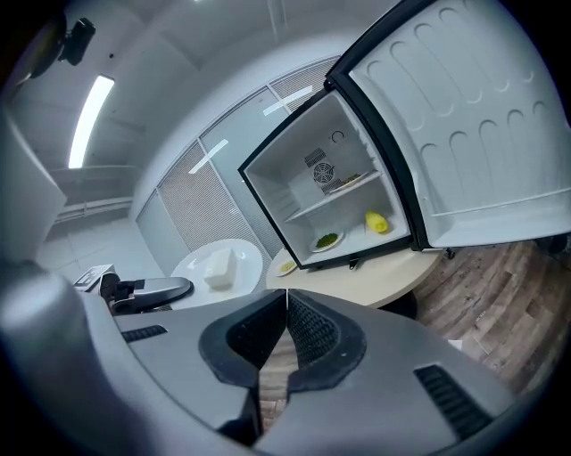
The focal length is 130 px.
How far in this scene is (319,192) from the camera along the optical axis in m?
0.550

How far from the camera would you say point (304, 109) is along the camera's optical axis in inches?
10.75

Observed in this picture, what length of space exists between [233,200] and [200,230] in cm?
68.2

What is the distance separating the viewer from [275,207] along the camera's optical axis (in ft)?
1.589

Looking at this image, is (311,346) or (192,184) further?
(192,184)

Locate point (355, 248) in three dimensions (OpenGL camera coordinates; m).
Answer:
(0.205, -0.072, -0.380)

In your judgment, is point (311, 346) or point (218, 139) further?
point (218, 139)

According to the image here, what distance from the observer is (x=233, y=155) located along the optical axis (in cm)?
135.4

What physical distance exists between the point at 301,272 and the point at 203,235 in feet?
5.385

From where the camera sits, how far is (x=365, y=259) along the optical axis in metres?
0.381

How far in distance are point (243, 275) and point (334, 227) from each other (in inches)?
19.34

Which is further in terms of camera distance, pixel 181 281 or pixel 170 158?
pixel 170 158

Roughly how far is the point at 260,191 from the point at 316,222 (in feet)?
0.946

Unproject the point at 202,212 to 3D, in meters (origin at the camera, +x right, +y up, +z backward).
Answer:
(-1.101, 0.167, -1.581)

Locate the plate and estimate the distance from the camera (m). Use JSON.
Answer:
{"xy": [245, 261], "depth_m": 0.178}

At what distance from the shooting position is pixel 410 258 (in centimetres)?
26.7

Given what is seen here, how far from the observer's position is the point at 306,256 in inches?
19.73

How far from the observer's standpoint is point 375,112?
176mm
